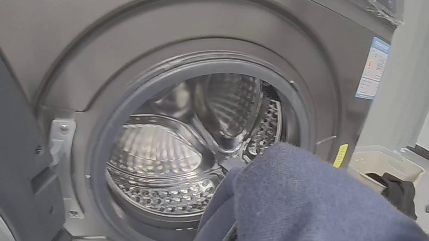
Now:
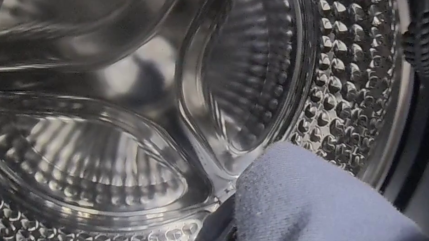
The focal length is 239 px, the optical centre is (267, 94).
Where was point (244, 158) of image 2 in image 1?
[233, 140]
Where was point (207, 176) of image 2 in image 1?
[213, 152]
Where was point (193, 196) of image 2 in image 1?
[205, 164]
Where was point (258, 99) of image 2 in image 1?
[239, 106]
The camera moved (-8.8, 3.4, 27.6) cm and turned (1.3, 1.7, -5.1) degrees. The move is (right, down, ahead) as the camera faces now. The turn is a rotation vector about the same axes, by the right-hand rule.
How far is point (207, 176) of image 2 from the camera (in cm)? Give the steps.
In image 1: (213, 152)
Lens distortion: small
Without the rotation = (213, 152) rotated by (-1.3, -1.7, 5.1) degrees = (200, 153)
Disparity in y = 153 - 176 = -23 px
Pixels from centre = 153 - 94 = 59 px
Depth = (focal length * move down - pixels from centre * move ahead) / disparity = (239 * 3.4 - 59 * 27.6) / (-23) = (812.6 - 1628.4) / (-23) = -815.8 / (-23) = 35.5 cm
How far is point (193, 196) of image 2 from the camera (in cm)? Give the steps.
In image 1: (205, 164)
Lens distortion: too large to triangulate
Depth by eye ~ 35.7 cm
